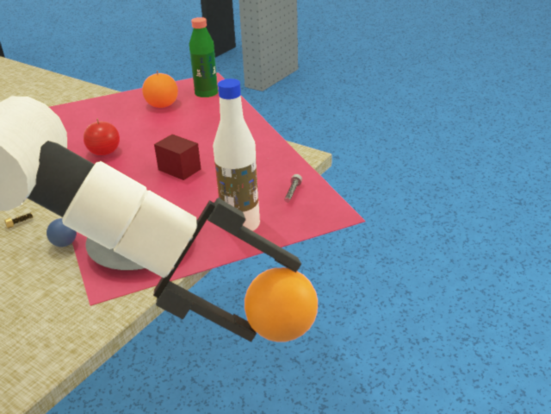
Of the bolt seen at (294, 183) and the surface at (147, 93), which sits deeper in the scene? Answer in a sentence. From the camera's viewpoint, the farther of the bolt seen at (294, 183) and the surface at (147, 93) is the surface at (147, 93).
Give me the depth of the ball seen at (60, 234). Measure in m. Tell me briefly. The camera depth at the ball seen at (60, 234) is 0.90m.
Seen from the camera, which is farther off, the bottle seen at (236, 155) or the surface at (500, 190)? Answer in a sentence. Looking at the bottle seen at (236, 155) and the surface at (500, 190), the one further back is the surface at (500, 190).
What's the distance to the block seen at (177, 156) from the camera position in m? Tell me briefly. The block seen at (177, 156) sits 1.05m from the camera.
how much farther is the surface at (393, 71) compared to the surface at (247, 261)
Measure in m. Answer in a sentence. The surface at (393, 71) is more remote from the camera than the surface at (247, 261) by 1.23m.
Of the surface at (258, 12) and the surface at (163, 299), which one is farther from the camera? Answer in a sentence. Of the surface at (163, 299) and the surface at (258, 12), the one sitting further away is the surface at (258, 12).
